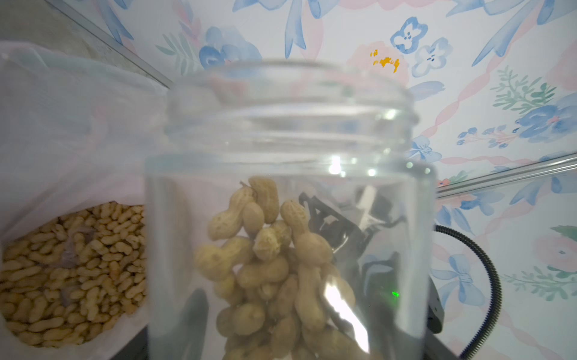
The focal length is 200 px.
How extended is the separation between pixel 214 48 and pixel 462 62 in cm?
53.5

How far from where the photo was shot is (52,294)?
0.28 meters

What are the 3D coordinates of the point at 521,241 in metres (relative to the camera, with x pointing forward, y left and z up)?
(0.594, -0.699, -0.159)

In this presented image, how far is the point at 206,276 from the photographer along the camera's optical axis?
2.69 inches

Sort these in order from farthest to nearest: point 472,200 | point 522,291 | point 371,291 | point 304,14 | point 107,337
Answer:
point 472,200 → point 522,291 → point 304,14 → point 107,337 → point 371,291

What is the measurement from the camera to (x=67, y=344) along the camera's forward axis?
285 mm

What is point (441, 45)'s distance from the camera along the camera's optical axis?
0.40 metres

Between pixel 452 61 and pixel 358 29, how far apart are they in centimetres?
21.3

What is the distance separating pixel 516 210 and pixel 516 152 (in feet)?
0.58

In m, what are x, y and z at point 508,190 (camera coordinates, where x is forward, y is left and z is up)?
(0.659, -0.734, -0.023)

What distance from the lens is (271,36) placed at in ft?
1.39

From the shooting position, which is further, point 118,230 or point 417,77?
point 417,77

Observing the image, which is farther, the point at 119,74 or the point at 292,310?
the point at 119,74

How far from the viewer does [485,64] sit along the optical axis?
0.42 m

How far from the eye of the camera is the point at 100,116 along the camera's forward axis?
7.38 inches

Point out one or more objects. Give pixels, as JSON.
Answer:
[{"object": "jar", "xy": [290, 140]}]

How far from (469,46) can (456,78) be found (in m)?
0.06

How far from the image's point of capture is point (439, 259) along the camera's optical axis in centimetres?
69.7
